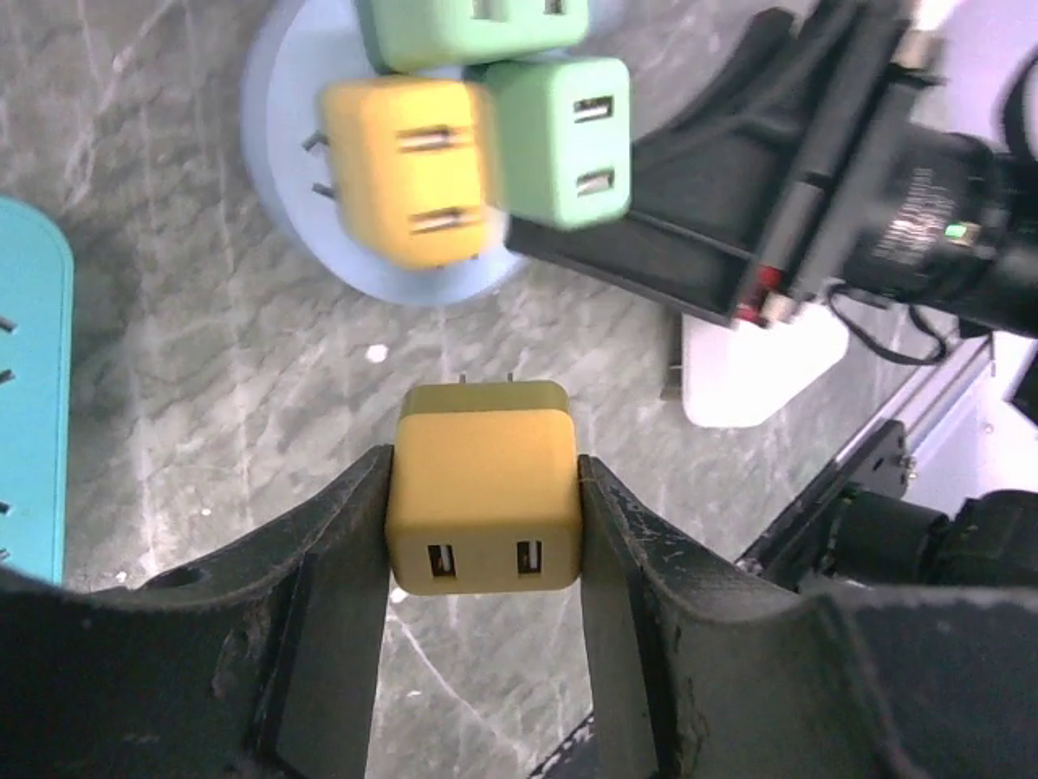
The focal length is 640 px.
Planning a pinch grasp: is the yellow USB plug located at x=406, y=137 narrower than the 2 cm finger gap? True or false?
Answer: False
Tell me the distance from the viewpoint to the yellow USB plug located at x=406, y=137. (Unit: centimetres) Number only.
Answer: 14.5
